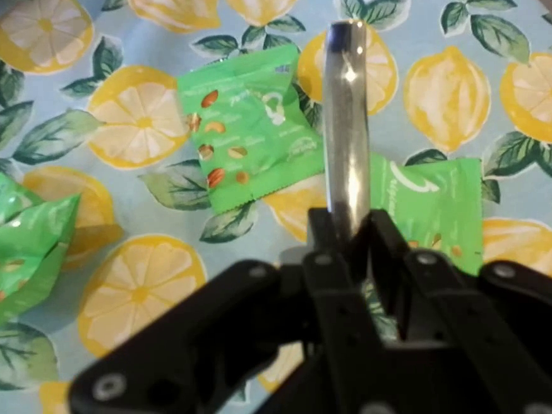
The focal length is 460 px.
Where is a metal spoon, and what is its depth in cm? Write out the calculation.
Position in the image: (346, 117)
Endpoints: (342, 20), (348, 242)
Apparent size = sqrt((348 - 342)**2 + (242 - 20)**2) = 222 px
True size ~ 7.7 cm
Distance = focal length * true size / apparent size = 460 * 7.7 / 222 = 16.0 cm
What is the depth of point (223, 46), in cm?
34.9
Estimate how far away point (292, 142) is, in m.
0.302
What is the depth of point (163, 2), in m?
0.348
